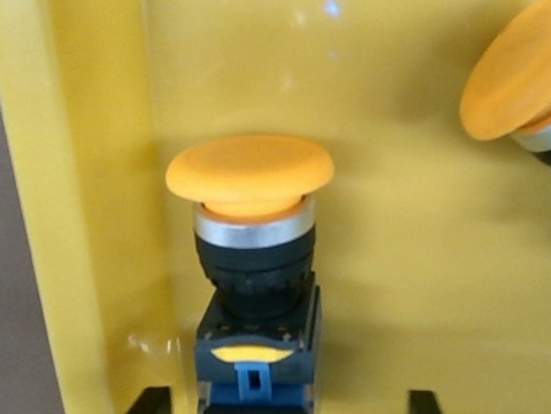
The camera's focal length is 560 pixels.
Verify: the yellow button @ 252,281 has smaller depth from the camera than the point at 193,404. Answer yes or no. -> Yes
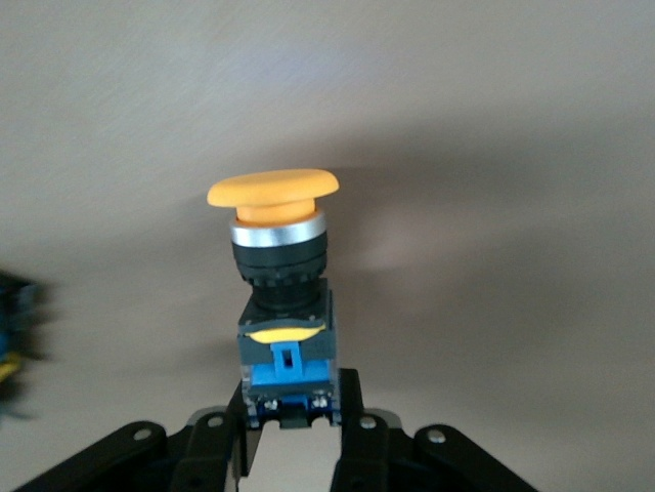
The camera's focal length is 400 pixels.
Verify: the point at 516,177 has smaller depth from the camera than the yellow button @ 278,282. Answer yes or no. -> No
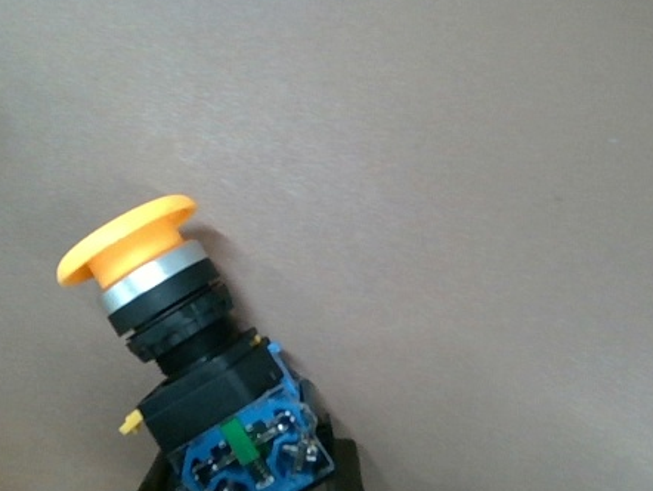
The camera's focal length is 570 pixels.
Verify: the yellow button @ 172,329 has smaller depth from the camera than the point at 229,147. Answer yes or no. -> Yes
